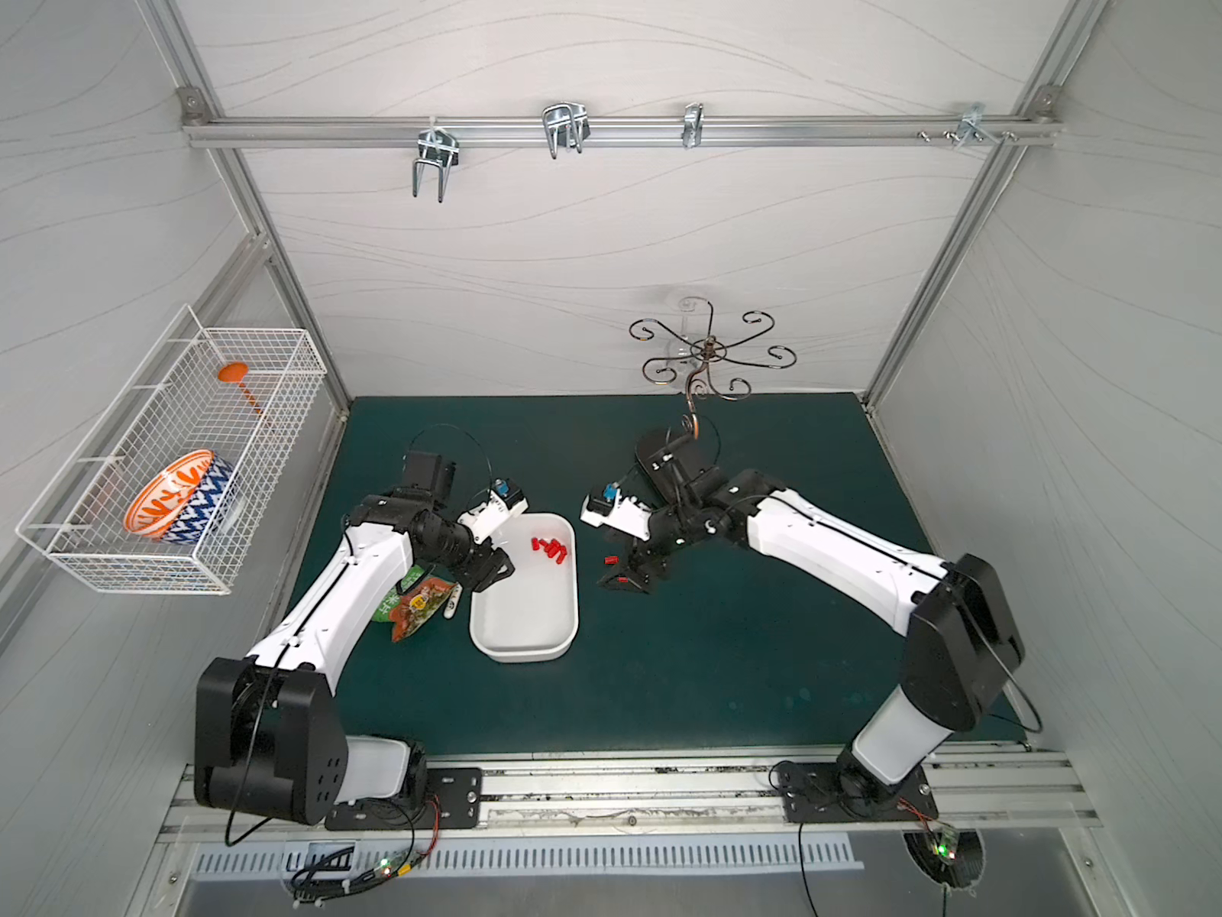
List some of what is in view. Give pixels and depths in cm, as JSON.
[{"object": "right round black fan", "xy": [954, 857], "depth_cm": 72.7}, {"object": "white wire basket", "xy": [168, 487], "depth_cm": 66.2}, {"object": "small flat metal hook", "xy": [693, 130], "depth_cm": 79.5}, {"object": "orange spoon in basket", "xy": [236, 371], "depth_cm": 80.9}, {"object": "looped metal hook", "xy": [570, 121], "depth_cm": 77.2}, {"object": "orange blue patterned bowl", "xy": [177, 508], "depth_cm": 58.2}]
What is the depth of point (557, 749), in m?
0.808
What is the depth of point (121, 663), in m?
0.666
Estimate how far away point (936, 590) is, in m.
0.479
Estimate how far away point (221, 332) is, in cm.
77.6
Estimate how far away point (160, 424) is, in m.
0.694
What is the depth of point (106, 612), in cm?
64.1
